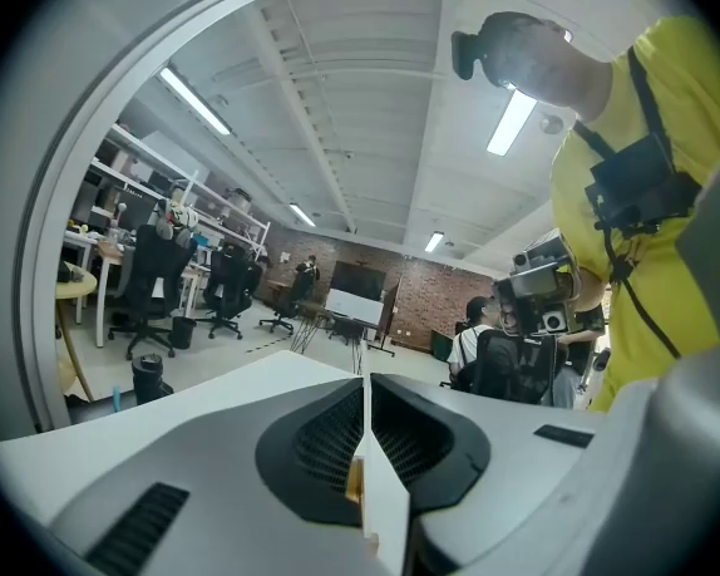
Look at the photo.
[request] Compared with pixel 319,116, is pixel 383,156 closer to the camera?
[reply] no
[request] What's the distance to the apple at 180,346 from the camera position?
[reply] I'd need a view that shows the apple, and this one doesn't.
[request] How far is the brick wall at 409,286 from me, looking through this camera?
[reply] I'd say 4.97 metres.
